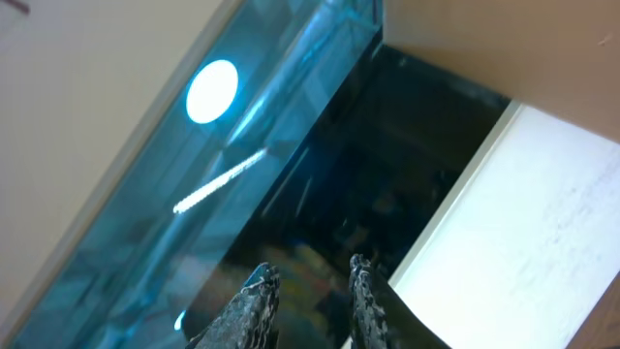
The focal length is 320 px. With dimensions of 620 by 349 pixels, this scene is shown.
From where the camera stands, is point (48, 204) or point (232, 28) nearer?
point (48, 204)

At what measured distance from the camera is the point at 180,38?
1080 millimetres

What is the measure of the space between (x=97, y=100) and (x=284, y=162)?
2.139 m

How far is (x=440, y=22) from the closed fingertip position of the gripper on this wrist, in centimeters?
78.1

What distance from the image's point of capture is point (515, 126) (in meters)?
0.803

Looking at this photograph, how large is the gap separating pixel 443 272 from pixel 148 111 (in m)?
1.080

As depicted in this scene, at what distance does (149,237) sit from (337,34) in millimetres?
2686

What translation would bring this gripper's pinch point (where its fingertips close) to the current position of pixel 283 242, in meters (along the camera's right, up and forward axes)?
(-0.225, -0.630, 2.901)

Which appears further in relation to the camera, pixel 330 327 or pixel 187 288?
pixel 187 288

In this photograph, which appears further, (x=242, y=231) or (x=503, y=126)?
(x=242, y=231)

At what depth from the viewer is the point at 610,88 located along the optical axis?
24.02 inches

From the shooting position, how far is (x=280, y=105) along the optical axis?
123.03 inches

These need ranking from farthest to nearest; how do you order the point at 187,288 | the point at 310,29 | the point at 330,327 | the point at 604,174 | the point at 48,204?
the point at 187,288, the point at 310,29, the point at 330,327, the point at 48,204, the point at 604,174

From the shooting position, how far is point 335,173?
9.673 ft

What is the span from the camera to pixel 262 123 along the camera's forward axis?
10.115ft

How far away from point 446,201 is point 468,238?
107 mm

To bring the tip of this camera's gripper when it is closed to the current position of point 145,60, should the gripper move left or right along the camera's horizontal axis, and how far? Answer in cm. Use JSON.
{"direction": "left", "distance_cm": 54.4}

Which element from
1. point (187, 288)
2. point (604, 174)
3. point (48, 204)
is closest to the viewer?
point (604, 174)

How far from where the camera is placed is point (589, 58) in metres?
0.577

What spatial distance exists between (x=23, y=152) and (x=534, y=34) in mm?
1418

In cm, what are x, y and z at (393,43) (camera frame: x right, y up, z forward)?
(24.8, 37.1, 89.5)

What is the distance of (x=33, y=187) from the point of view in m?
1.045

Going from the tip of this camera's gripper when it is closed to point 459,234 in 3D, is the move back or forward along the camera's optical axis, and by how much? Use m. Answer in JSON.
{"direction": "forward", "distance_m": 0.699}

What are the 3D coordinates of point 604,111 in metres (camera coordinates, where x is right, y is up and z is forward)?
(0.645, 0.132, 0.674)

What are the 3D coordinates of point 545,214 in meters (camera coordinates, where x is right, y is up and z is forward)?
(0.581, -0.102, 0.756)

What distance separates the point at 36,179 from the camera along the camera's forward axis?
1.040 m

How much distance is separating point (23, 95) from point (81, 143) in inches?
7.89
